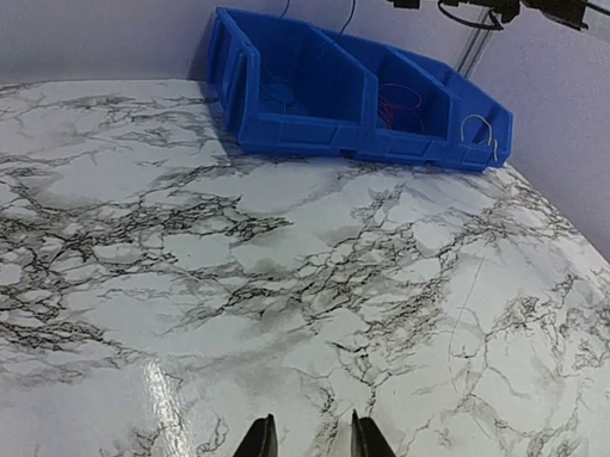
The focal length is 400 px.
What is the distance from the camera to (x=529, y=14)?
0.69 m

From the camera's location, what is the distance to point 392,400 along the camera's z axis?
27.2 cm

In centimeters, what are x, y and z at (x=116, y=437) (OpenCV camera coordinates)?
(-11.0, 12.1, 19.5)

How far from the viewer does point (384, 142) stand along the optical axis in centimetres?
48.9

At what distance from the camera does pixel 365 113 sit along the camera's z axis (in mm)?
457

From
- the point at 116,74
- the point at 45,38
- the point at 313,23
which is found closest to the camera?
the point at 45,38

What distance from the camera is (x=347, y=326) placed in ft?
1.03

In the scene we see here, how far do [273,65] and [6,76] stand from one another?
1.341 feet

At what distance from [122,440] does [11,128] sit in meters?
0.36

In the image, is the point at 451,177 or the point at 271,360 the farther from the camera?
the point at 451,177

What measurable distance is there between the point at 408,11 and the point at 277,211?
0.54 metres

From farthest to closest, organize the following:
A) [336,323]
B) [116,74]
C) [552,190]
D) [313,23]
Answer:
[552,190] > [313,23] > [116,74] > [336,323]

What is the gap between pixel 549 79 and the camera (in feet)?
2.22

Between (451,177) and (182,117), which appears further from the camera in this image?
(451,177)

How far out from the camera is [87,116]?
416mm

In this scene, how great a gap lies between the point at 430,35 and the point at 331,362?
713 millimetres

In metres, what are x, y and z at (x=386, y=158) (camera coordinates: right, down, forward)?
(0.108, -0.094, 0.525)

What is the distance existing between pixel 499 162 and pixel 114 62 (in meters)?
0.62

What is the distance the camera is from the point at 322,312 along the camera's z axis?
31.7 cm

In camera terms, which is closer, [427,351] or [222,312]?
[222,312]

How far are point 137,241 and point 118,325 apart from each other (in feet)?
0.27

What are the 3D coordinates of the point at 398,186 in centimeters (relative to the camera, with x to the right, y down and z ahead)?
(11.9, -5.3, 50.5)

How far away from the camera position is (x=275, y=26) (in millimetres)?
551
